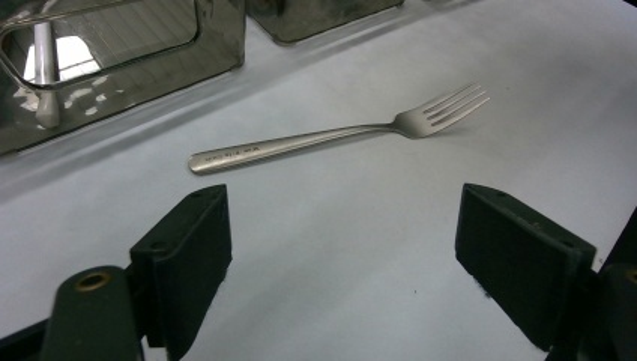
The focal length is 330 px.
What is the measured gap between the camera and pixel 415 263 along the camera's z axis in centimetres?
17.3

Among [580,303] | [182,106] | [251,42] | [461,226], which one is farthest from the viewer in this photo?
[251,42]

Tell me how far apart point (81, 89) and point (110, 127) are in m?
0.03

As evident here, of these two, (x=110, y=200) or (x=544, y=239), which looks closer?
(x=544, y=239)

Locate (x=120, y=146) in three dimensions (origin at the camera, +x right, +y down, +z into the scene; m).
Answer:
(-0.106, -0.018, 0.173)

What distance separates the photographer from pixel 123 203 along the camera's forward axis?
0.16 m

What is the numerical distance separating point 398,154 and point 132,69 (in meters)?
0.16

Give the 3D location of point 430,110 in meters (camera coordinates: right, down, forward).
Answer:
(0.081, -0.051, 0.236)

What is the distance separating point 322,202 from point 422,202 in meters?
0.06

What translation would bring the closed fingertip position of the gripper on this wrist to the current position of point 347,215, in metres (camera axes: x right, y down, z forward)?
(0.007, 0.012, 0.066)

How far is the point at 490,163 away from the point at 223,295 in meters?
0.19

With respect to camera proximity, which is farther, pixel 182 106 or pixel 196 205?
pixel 182 106

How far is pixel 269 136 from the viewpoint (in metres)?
0.20

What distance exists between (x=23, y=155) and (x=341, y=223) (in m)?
0.16

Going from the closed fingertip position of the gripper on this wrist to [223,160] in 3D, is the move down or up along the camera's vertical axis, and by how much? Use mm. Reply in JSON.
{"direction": "up", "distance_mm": 19}

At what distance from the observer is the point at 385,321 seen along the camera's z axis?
154 millimetres

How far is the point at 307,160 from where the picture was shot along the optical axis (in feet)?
0.64

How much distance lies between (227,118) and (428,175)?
0.13 metres

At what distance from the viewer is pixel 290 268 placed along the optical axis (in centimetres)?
15.8

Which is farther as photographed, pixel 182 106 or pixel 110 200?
pixel 182 106

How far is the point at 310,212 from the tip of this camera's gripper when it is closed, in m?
0.07

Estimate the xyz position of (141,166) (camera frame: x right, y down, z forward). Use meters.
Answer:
(-0.092, -0.008, 0.170)

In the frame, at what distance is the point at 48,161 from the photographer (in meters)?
0.16

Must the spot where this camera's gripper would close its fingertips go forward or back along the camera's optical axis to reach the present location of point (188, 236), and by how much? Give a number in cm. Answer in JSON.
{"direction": "back", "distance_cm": 4.4}

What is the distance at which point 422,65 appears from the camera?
0.870ft

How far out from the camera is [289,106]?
21.3 centimetres

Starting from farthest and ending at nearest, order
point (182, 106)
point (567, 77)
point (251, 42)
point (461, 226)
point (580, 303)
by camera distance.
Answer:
1. point (567, 77)
2. point (251, 42)
3. point (182, 106)
4. point (461, 226)
5. point (580, 303)
